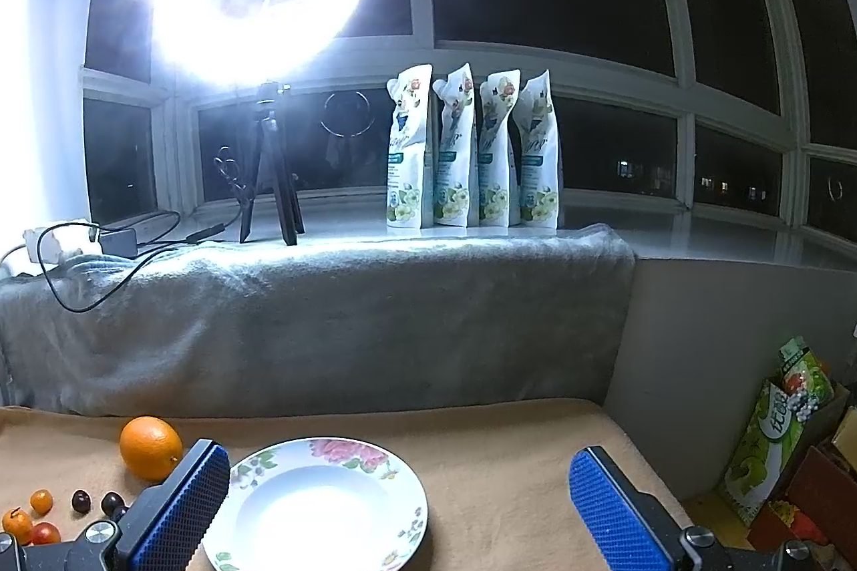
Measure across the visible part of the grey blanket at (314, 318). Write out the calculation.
Real span ≈ 17.6 cm
Edge pixels: (311, 245), (318, 412)
Apparent span = √((318 − 311)² + (412 − 245)²) = 167 px
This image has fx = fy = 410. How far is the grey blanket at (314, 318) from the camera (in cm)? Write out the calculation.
Depth = focal length × real span ÷ apparent span = 410 × 17.6 ÷ 167 = 43.2 cm
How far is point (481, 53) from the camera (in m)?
0.940
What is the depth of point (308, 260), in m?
0.384
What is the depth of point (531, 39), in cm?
93.4
